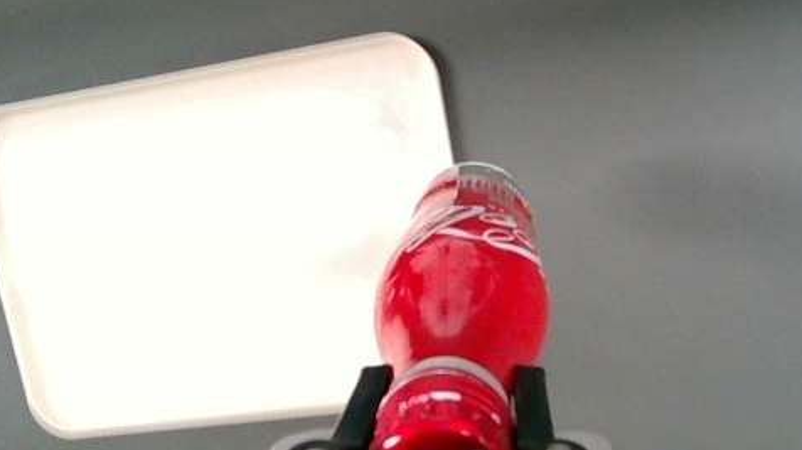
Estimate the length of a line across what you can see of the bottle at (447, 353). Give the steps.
True size ~ 3.9 cm
Edge pixels: (379, 351), (538, 357)
Apparent size = sqrt((538 - 379)**2 + (357 - 351)**2) = 159 px
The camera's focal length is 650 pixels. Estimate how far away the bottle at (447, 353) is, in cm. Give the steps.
Depth = focal length * true size / apparent size = 650 * 3.9 / 159 = 15.9 cm
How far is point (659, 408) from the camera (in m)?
0.47
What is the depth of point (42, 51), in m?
0.48
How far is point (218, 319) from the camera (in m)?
0.49
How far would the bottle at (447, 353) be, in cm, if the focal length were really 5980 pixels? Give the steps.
Depth = focal length * true size / apparent size = 5980 * 3.9 / 159 = 146.7 cm
